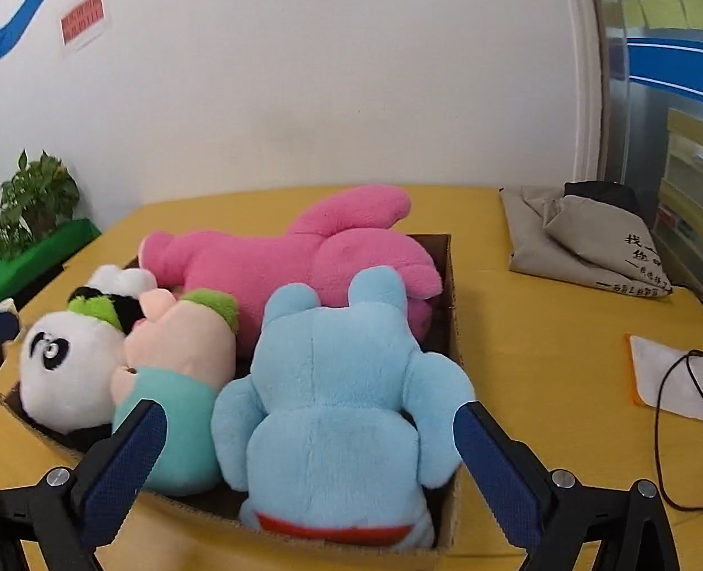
**Question:** Is the point at (158, 129) or is the cardboard box @ (426, 560) the farther one from the camera?
**Answer:** The point at (158, 129).

**Question:** The point at (236, 73) vs the point at (397, 544): is the first one farther from the camera?
**Answer:** Yes.

**Question:** How far does the point at (284, 245) lie from the point of view of this shot?
**Answer:** 34.8 cm.

**Question:** Order the point at (191, 127) and the point at (549, 115) by distance to the camera: which is closest?
**Answer:** The point at (549, 115).

**Question:** what is distance of the point at (245, 541) to the camera
**Answer:** 20.5 cm.

